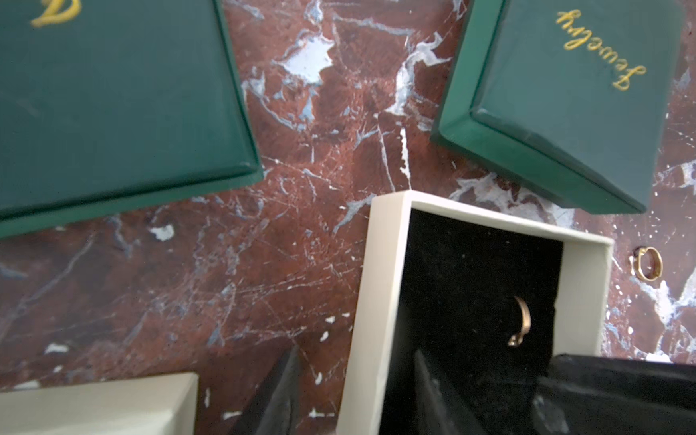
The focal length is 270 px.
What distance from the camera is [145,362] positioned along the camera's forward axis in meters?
0.09

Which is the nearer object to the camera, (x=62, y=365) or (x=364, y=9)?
(x=62, y=365)

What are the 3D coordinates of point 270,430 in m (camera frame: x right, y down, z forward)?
(-0.019, 0.050, 0.069)

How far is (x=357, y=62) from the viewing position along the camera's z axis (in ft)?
0.36

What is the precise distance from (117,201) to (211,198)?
0.03 metres

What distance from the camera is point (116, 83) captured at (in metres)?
0.06

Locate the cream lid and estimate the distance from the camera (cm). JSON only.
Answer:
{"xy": [81, 413], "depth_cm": 7.6}

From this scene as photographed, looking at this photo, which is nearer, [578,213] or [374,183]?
[374,183]

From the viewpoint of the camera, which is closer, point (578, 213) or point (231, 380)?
point (231, 380)

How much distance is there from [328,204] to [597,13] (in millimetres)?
116

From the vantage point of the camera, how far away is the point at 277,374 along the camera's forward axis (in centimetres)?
8.1

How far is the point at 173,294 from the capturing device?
0.09m

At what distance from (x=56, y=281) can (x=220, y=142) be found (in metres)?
0.07

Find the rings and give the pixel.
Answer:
(520, 320)

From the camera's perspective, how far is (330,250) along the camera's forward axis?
10.5 centimetres

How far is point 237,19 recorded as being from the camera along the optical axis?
9.8cm

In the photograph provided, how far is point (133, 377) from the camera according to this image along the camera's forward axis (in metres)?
0.09

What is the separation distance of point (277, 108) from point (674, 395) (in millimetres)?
140

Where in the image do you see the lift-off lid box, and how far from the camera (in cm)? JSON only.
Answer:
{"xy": [385, 289], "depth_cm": 7.9}

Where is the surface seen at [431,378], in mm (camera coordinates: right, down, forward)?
(25, 44, 78)
